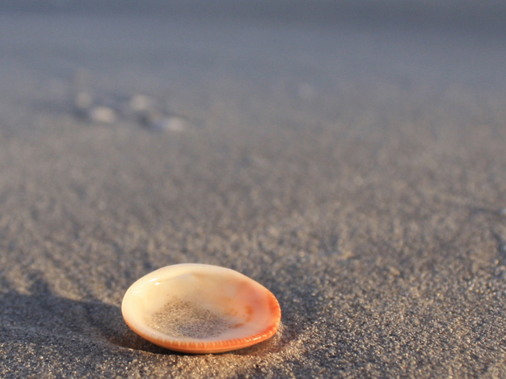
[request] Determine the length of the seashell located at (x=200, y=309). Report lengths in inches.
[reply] 2
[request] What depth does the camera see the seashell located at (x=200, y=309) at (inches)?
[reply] 12
